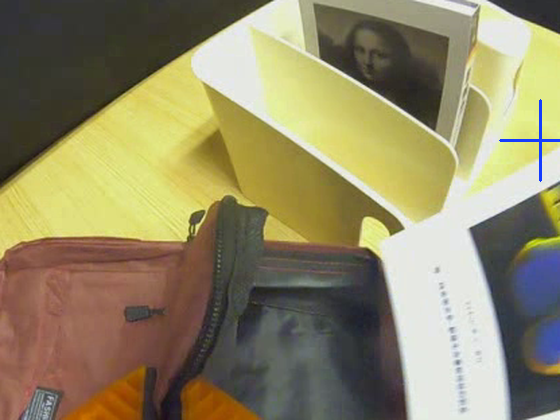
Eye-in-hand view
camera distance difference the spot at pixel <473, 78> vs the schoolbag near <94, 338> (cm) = 10.6
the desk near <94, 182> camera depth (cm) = 52.3
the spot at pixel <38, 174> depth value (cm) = 53.8
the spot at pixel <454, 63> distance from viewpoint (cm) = 31.4
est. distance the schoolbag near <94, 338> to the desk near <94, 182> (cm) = 27.0
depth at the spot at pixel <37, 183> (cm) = 52.8
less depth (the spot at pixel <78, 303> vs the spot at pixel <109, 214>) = spot at pixel <78, 303>
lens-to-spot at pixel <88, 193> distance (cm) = 51.5
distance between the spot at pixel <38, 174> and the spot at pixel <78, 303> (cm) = 29.8
